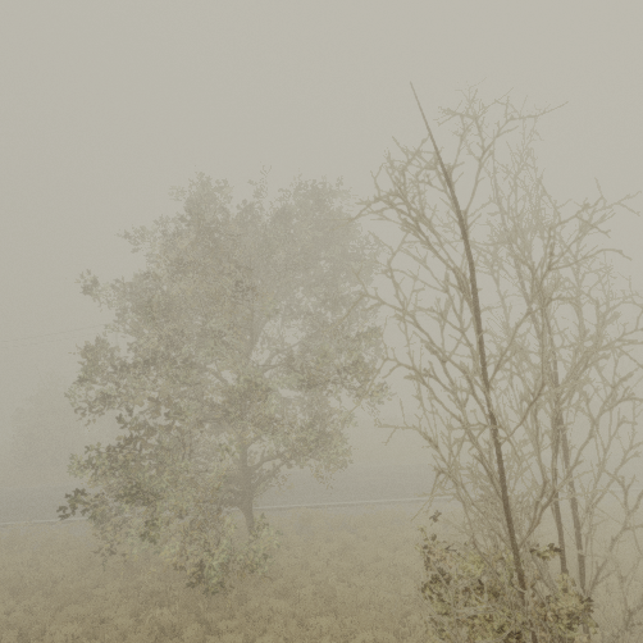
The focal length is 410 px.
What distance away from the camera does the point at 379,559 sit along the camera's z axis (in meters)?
15.2

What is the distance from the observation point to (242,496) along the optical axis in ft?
49.0

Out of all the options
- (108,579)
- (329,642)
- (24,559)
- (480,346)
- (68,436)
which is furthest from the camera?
(68,436)

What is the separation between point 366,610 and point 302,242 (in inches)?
449

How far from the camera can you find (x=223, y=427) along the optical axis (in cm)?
1757

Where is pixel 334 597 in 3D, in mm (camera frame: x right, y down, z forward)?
(369, 7914, 12079)

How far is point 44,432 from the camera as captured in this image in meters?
33.0

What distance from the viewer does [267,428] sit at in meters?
12.8

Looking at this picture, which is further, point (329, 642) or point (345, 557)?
point (345, 557)

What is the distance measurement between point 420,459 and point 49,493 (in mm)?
24697

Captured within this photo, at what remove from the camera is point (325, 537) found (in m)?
17.1

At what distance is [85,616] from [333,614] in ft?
25.2

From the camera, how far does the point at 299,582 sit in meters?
13.6

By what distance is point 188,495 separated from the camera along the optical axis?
1081 centimetres

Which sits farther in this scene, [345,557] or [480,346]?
[345,557]

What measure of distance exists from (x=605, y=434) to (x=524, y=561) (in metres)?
34.1

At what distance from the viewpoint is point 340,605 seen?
40.6 ft

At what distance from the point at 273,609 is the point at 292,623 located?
45.1 inches

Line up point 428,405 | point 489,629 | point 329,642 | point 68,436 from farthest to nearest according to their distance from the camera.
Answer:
point 428,405
point 68,436
point 329,642
point 489,629

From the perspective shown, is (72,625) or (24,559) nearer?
(72,625)
